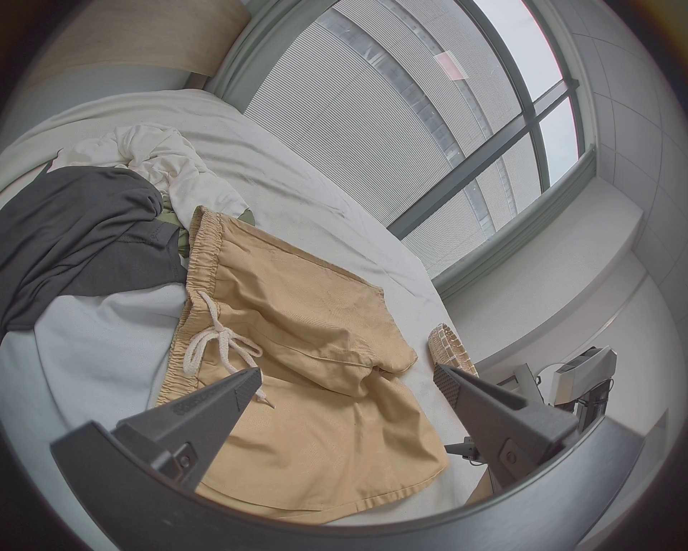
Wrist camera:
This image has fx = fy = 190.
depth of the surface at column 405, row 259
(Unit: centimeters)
approximately 108.2 cm
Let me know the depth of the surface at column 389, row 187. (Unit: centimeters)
approximately 124.5 cm
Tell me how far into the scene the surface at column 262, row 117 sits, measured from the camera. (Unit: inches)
approximately 31.6 in
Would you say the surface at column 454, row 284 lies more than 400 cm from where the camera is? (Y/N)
N
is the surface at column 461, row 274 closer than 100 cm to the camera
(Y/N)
N
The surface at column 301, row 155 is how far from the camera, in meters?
approximately 1.010 m
